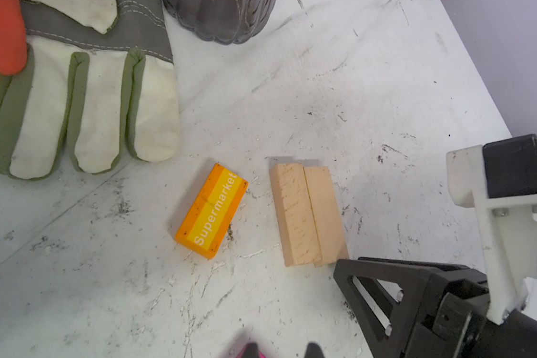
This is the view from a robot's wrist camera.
Suppose an object were set at the exact midpoint of the cream-and-green cloth glove and the orange rectangular block at <203, 228>. Would it show up left of the cream-and-green cloth glove in the image?
=> no
A box must be placed so both the cream-and-green cloth glove and the orange rectangular block at <203, 228> are to its left in the image. Which one should it sit just beside, the orange rectangular block at <203, 228> or the cream-and-green cloth glove?
=> the orange rectangular block
